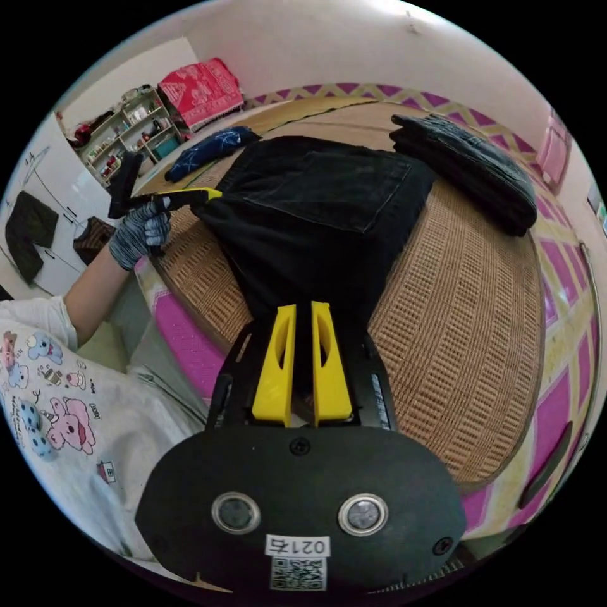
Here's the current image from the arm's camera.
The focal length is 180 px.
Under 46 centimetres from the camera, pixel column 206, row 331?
yes
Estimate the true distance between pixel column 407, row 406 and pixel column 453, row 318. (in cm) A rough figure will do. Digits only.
10
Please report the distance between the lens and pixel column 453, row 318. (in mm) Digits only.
153
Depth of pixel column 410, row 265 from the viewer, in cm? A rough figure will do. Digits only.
18
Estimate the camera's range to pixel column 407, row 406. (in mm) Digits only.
134
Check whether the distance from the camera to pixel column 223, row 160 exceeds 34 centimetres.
yes
